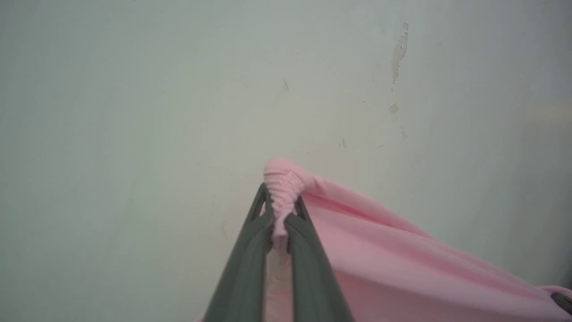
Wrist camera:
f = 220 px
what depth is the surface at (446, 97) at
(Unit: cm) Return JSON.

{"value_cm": 42.6}

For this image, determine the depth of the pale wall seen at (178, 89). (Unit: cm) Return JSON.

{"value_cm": 27.0}

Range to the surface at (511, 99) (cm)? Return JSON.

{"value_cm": 49.1}

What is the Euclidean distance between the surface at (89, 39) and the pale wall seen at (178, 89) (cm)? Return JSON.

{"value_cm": 11.0}

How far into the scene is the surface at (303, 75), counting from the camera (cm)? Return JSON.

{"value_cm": 30.2}

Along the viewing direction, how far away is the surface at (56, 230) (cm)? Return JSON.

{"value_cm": 26.5}

